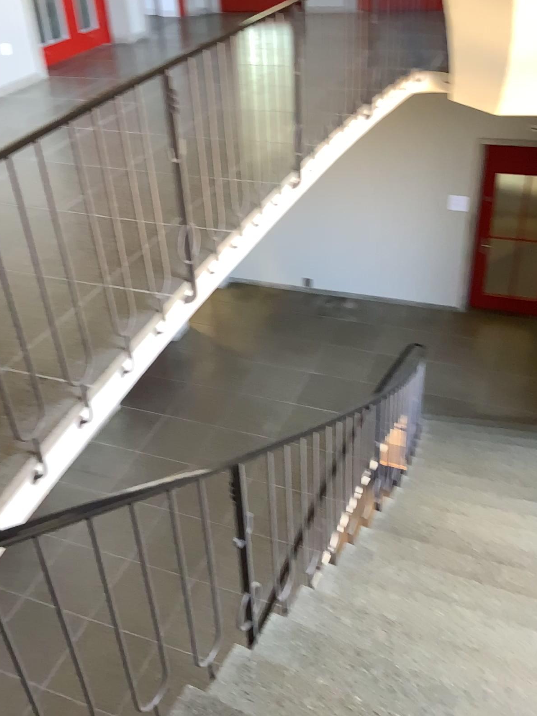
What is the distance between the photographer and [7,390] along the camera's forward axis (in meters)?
2.46

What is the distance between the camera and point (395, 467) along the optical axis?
456 cm

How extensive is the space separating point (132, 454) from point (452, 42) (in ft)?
9.81

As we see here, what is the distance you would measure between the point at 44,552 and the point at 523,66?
3846mm

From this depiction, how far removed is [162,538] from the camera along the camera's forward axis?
82.9 inches

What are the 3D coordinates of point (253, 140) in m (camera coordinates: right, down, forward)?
(-0.08, -1.16, 3.78)

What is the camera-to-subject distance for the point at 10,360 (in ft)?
8.43

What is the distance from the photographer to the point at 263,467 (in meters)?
2.67

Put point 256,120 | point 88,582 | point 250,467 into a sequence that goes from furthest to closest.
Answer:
1. point 256,120
2. point 250,467
3. point 88,582

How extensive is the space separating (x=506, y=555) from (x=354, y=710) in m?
1.95

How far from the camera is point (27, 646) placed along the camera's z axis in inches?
62.5

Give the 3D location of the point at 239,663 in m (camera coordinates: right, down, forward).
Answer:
(-0.10, 1.10, 2.63)

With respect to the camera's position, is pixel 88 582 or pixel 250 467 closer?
pixel 88 582

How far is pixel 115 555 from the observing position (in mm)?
1875

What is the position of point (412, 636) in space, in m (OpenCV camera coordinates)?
(0.59, 1.15, 3.02)

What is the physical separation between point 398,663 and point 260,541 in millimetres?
712

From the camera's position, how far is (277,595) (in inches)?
115

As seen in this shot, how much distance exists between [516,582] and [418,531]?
65 cm

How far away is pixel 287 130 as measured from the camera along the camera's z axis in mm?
3973

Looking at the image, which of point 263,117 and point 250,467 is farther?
point 263,117

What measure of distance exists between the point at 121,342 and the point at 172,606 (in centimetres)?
110

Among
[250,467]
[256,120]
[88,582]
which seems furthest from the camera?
[256,120]
